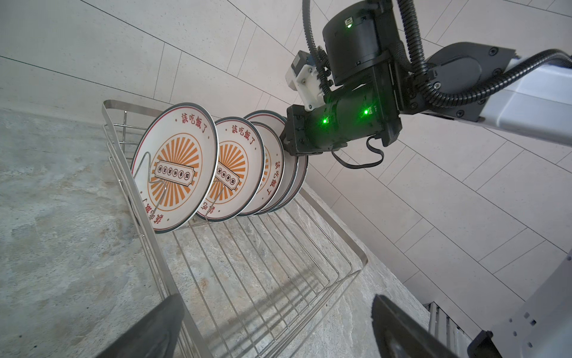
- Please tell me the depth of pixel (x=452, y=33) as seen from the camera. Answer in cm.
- approx. 57.6 cm
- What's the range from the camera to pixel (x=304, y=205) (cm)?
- approx. 63.9 cm
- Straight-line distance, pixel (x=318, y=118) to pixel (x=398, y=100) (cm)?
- approx. 10.1 cm
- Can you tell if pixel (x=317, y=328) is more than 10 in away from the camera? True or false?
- true
